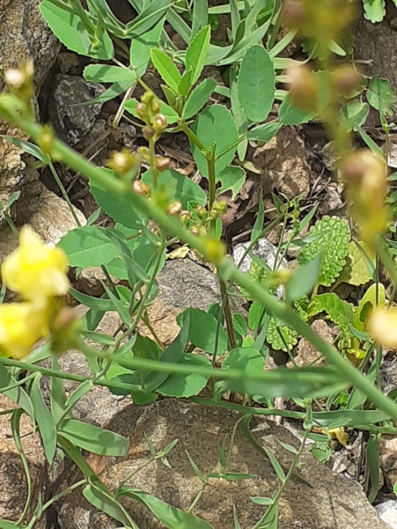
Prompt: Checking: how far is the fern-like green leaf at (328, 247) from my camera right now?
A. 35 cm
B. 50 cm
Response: B

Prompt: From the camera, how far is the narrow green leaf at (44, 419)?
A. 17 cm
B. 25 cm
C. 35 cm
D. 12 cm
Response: C

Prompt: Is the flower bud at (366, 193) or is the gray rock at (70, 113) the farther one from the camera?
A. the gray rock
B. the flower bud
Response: A

